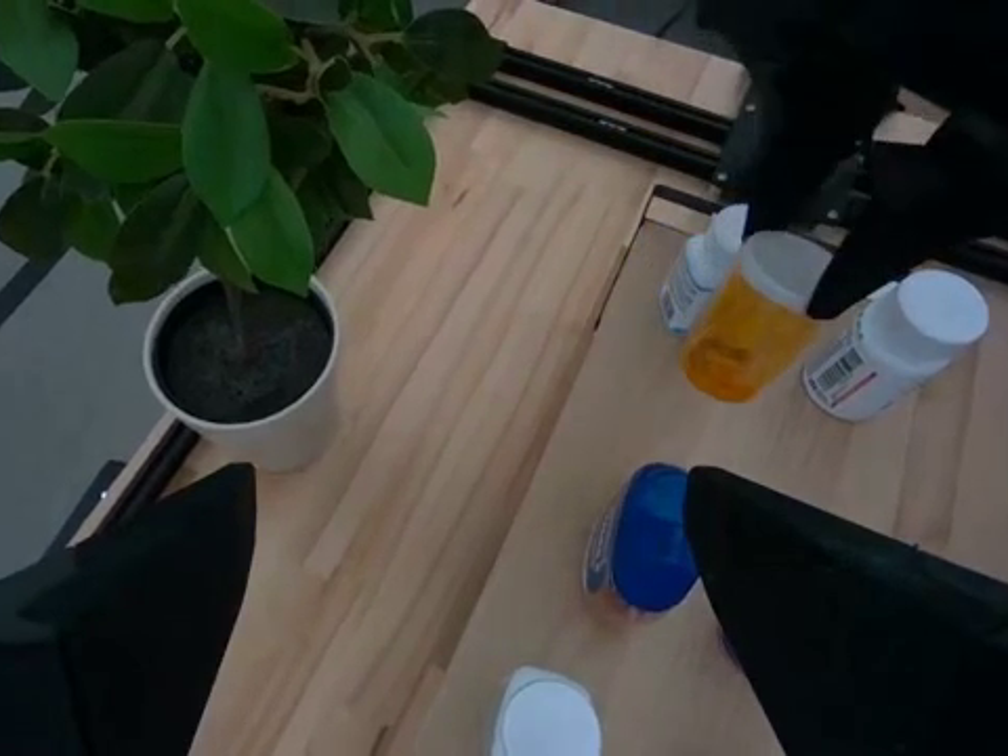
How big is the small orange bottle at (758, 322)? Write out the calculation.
True size ≈ 7.6 cm
Edge pixels: (714, 396), (808, 241)
Apparent size = √((808 − 714)² + (396 − 241)²) = 181 px
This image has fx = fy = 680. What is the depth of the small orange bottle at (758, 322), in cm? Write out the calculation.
Depth = focal length × true size / apparent size = 680 × 7.6 / 181 = 28.6 cm
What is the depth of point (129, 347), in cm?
159.1
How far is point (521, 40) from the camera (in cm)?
79.1
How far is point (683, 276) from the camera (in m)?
0.409
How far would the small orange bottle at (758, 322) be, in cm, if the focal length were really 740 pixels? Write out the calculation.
Depth = focal length × true size / apparent size = 740 × 7.6 / 181 = 31.1 cm
